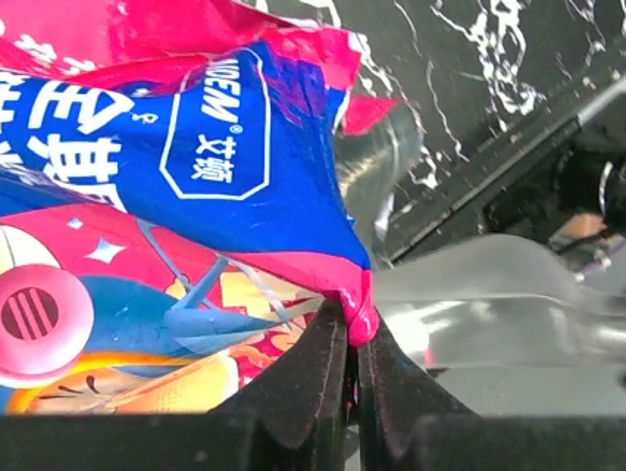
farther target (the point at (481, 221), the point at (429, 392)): the point at (481, 221)
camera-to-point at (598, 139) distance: 51.6 centimetres
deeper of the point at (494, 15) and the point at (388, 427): the point at (494, 15)
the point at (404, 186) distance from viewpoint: 45.9 centimetres
